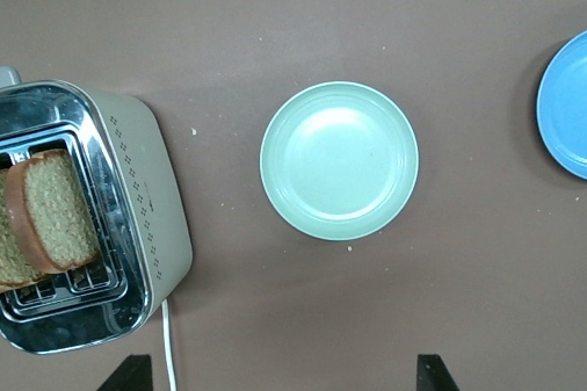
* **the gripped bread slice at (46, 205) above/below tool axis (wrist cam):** Up: 0.033 m.
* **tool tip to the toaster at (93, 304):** 0.325 m.
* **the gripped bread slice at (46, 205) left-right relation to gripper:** Left.
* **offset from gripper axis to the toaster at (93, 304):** Left: 0.198 m, down: 0.064 m.
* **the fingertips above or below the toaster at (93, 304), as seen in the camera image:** Below.
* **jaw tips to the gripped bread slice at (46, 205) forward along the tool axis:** 0.218 m.
